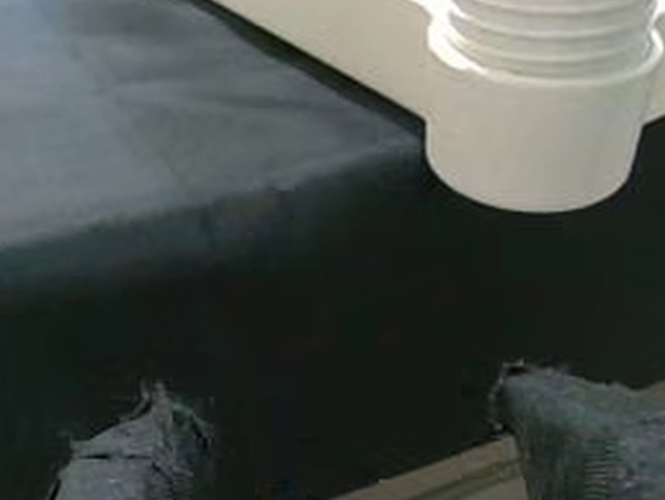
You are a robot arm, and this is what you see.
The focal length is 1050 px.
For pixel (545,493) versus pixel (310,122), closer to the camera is pixel (545,493).
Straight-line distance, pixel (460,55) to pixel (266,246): 3 inches.
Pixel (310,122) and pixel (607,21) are 4 inches apart.
